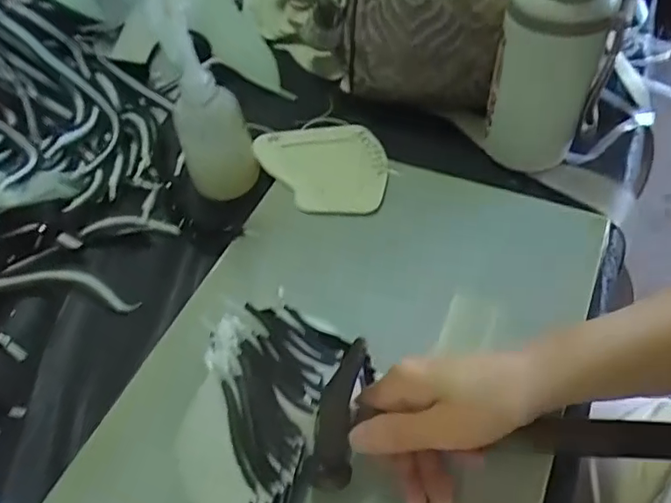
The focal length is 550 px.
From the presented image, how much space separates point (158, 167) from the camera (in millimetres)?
571

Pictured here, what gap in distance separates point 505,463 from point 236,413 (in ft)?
0.55

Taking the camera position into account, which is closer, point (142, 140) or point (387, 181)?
point (387, 181)

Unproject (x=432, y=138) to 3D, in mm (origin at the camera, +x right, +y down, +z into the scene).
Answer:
(107, -124, 609)

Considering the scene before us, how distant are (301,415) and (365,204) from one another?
20.3cm

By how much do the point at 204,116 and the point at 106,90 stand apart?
7.05 inches

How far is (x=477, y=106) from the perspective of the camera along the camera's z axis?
624 millimetres

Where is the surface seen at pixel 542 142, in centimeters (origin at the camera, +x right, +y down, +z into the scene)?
(34.0, -17.9, 90.7)

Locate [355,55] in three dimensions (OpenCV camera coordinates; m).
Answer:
(0.020, -0.202, 0.571)

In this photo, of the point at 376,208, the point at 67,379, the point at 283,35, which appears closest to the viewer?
the point at 67,379

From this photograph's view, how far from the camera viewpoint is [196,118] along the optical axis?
0.49 m

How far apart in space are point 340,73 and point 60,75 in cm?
31.2

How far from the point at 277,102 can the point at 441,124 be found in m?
0.19

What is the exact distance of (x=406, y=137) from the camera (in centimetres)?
62.4

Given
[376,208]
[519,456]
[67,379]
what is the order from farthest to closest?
[376,208], [67,379], [519,456]

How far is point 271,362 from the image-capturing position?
0.36m

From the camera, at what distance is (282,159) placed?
539 millimetres

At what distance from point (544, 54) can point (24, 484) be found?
1.969 feet

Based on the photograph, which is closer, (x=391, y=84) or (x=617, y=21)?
(x=617, y=21)

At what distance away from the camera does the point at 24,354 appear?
453 mm

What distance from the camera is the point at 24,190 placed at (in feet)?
1.64

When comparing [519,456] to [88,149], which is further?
[88,149]

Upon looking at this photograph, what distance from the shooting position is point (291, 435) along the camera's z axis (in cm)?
34.5
